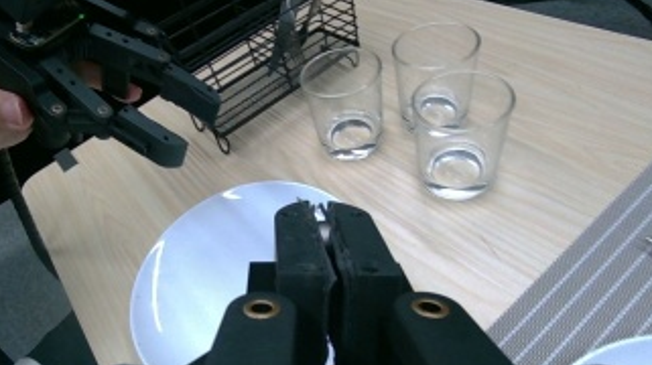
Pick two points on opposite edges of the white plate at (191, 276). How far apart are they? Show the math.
Physical size ≈ 18.9 cm
Edge pixels: (136, 351), (278, 181)
Size in the image = sqrt((278 - 136)^2 + (351 - 181)^2) = 222 px
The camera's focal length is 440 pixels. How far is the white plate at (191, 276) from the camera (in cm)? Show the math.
Distance from the camera = focal length * physical size / size in the image = 440 * 18.9 / 222 = 37.5 cm
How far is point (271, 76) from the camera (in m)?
0.564
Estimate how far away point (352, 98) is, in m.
0.376
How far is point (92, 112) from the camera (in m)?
0.229
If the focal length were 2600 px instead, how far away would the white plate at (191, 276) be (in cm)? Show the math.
Distance from the camera = focal length * physical size / size in the image = 2600 * 18.9 / 222 = 221.4 cm
